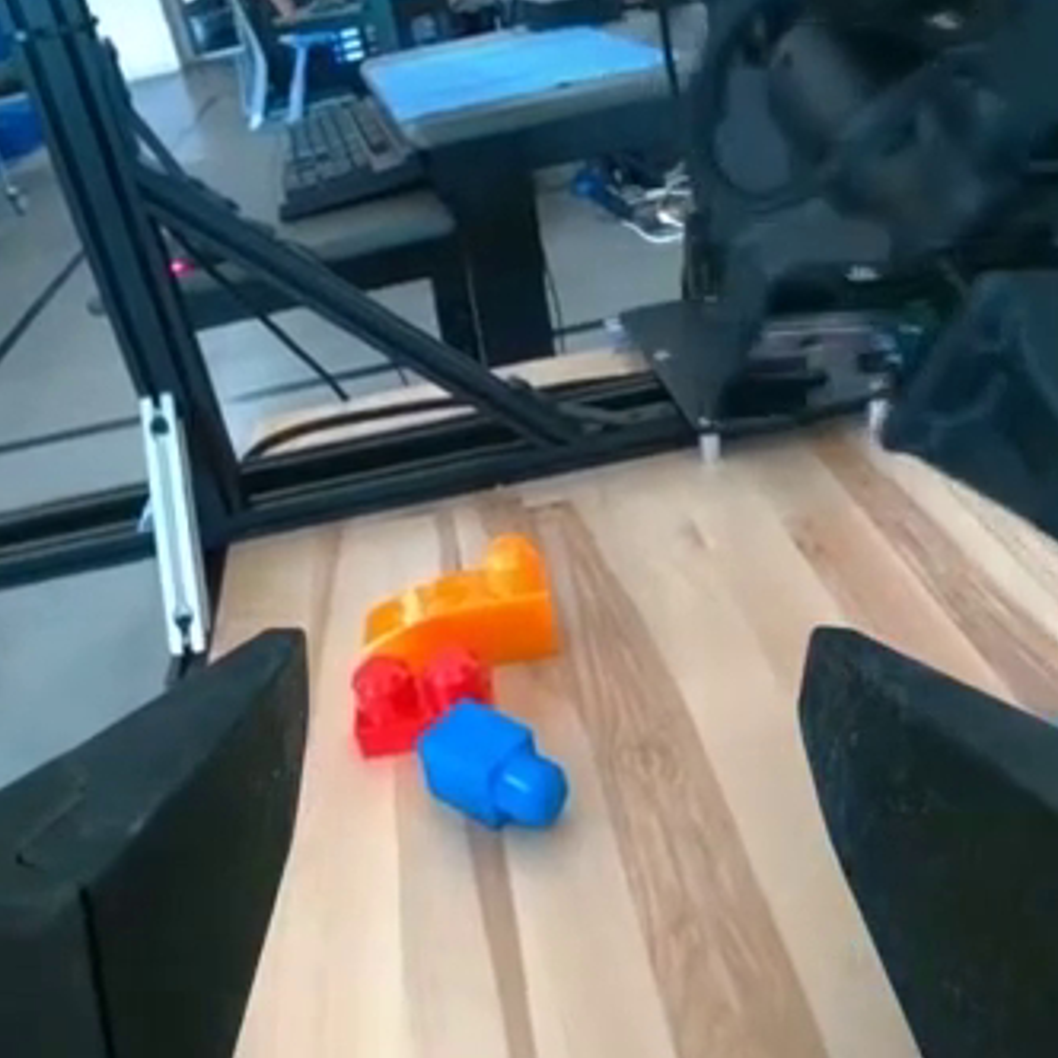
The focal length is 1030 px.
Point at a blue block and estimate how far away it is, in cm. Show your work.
Location: (489, 769)
Endpoints: (428, 732), (562, 807)
Size in pixels = sqrt((562 - 428)^2 + (807 - 732)^2) = 154 px
Physical size ≈ 6.3 cm
Distance = focal length * physical size / size in pixels = 1030 * 6.3 / 154 = 42.1 cm
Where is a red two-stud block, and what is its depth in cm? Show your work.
Location: (403, 699)
Endpoints: (355, 709), (488, 693)
Size in pixels = sqrt((488 - 355)^2 + (709 - 693)^2) = 134 px
Physical size ≈ 6.0 cm
Distance = focal length * physical size / size in pixels = 1030 * 6.0 / 134 = 46.1 cm
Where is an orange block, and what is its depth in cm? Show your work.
Location: (482, 610)
Endpoints: (369, 619), (548, 593)
Size in pixels = sqrt((548 - 369)^2 + (619 - 593)^2) = 181 px
Physical size ≈ 9.3 cm
Distance = focal length * physical size / size in pixels = 1030 * 9.3 / 181 = 52.9 cm
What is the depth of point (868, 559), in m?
0.524
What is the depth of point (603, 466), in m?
0.653
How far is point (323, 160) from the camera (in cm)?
114.2
